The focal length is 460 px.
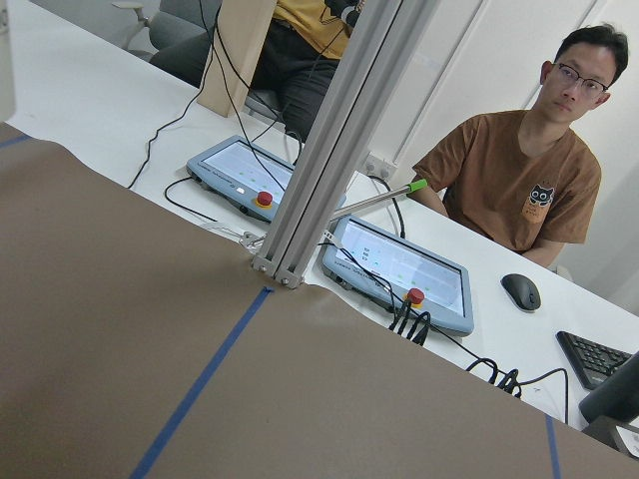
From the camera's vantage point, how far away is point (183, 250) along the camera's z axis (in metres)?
0.577

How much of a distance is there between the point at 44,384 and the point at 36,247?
0.566ft

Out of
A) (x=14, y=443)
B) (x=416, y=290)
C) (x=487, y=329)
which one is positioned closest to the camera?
(x=14, y=443)

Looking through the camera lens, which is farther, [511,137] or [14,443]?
[511,137]

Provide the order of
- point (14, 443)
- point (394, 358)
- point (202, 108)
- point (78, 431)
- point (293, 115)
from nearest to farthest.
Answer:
1. point (14, 443)
2. point (78, 431)
3. point (394, 358)
4. point (202, 108)
5. point (293, 115)

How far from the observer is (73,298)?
46.0 cm

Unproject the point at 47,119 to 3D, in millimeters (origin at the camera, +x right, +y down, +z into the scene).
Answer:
(-523, -228, 882)

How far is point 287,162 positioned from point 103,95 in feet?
1.450

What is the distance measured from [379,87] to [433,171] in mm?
1097

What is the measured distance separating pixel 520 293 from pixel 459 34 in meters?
1.557

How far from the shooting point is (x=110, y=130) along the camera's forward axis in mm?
941

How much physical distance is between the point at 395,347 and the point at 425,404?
82mm

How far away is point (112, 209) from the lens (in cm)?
58.8

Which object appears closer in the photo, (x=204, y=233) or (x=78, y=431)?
(x=78, y=431)

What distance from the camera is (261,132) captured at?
122.2 centimetres

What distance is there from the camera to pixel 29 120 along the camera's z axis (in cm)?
85.9

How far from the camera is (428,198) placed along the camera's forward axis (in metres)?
1.440

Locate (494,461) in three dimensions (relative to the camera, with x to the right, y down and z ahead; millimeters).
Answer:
(191, 246, 506)

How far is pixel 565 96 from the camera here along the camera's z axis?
4.249ft

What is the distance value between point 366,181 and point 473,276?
381 mm

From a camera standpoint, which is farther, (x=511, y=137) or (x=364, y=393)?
(x=511, y=137)

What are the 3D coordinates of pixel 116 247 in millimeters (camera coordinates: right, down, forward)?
(-238, 12, 537)

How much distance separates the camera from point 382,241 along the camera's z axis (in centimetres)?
95.1
